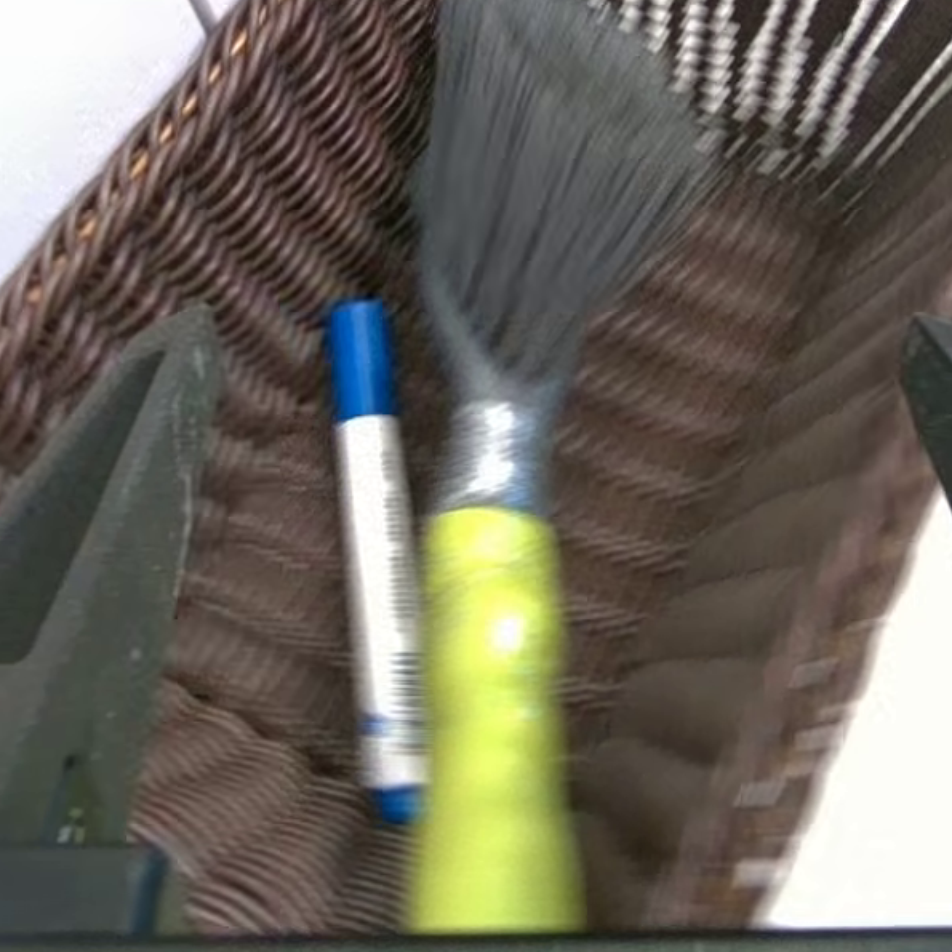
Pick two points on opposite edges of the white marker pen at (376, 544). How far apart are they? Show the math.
Actual size: about 14.5 cm
Endpoints: (357, 303), (400, 826)
Size in the image = sqrt((400 - 357)^2 + (826 - 303)^2) = 525 px
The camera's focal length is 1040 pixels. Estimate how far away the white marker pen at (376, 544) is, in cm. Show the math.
Distance = focal length * actual size / size in the image = 1040 * 14.5 / 525 = 28.7 cm
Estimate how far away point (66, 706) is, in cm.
7.8
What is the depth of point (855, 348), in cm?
25.4
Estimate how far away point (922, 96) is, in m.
0.286
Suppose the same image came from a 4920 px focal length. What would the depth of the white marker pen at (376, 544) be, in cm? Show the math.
Distance = focal length * actual size / size in the image = 4920 * 14.5 / 525 = 135.9 cm
